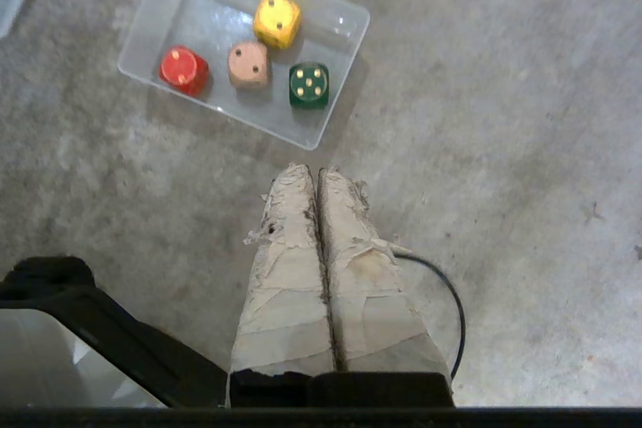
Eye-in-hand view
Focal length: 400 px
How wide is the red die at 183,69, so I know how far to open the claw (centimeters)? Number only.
6.2
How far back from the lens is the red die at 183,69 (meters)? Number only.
0.505
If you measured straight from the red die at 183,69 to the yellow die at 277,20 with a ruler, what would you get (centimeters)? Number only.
13.2
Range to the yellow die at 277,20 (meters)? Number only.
0.493
